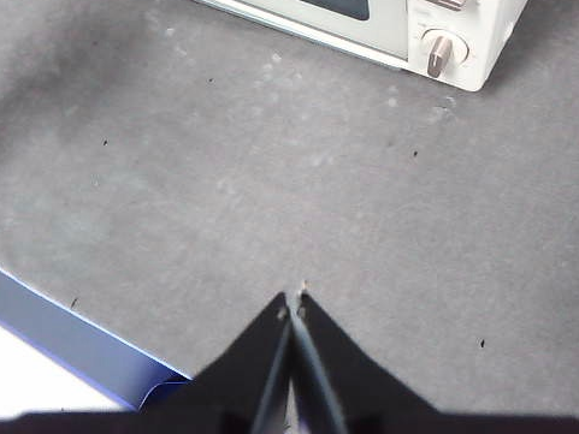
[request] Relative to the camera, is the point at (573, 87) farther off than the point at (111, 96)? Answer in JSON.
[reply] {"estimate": false}
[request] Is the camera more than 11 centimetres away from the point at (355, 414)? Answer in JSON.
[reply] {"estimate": false}
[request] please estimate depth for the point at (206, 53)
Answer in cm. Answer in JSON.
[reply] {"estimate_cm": 55.2}
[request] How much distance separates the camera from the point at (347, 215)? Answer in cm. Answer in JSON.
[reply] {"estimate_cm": 46.8}
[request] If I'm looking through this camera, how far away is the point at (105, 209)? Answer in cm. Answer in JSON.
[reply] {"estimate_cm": 51.8}
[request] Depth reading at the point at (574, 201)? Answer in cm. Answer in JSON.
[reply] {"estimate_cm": 43.3}
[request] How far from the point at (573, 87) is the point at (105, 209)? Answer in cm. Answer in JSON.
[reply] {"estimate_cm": 43.4}
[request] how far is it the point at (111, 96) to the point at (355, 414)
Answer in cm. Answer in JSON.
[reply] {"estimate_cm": 54.0}
